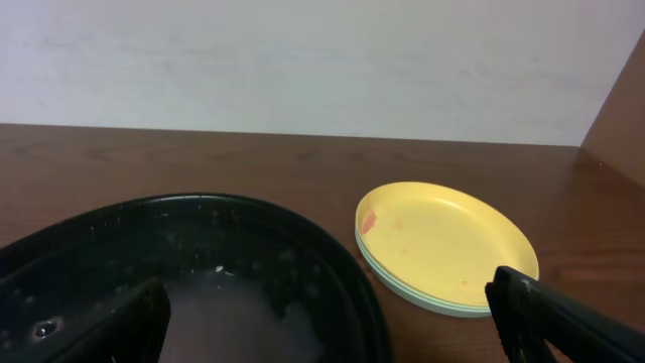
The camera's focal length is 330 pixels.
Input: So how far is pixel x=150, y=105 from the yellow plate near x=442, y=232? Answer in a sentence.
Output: It comes to 52.2 cm.
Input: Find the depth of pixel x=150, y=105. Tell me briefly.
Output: 57.7 cm.
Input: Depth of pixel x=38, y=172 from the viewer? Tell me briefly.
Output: Maybe 45.3 cm.
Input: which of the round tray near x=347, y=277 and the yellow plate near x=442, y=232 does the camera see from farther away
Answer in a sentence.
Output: The yellow plate is farther.
